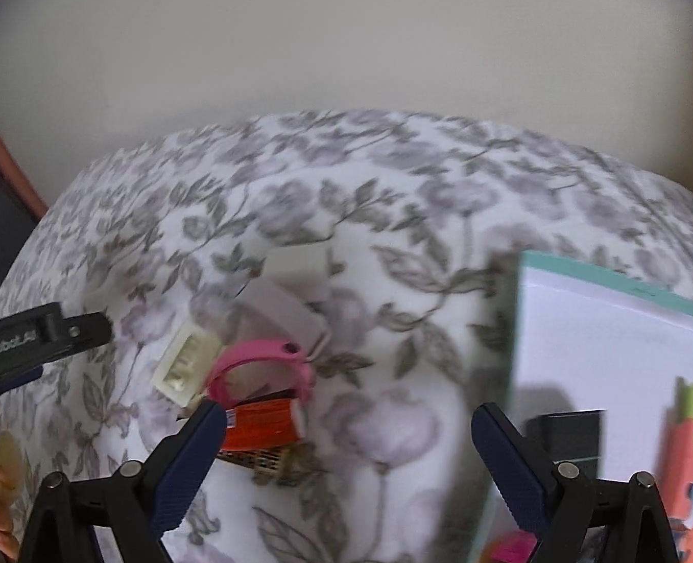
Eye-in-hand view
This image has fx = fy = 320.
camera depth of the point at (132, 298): 25.2 centimeters
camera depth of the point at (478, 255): 21.7 centimeters
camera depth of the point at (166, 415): 18.2 centimeters
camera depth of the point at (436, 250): 22.4 centimeters
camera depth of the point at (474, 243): 22.3 centimeters
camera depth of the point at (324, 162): 30.9 centimeters
